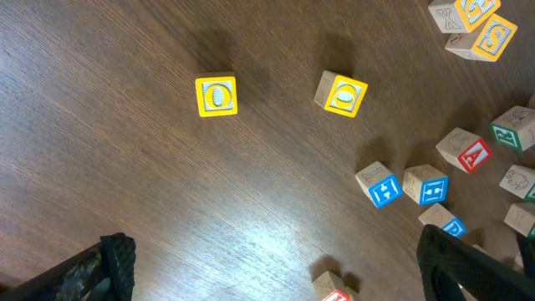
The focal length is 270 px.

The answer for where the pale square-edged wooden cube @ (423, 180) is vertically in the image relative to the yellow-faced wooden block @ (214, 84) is down.
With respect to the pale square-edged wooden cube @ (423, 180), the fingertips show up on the left side of the frame.
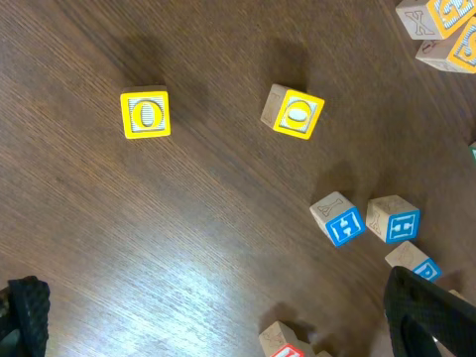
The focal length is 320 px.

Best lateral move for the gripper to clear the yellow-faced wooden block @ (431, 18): left.
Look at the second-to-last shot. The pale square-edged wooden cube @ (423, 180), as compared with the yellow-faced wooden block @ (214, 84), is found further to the right in the image.
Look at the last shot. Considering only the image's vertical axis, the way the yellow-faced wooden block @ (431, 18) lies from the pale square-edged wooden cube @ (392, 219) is up.
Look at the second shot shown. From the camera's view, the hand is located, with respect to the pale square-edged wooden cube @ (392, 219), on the left.
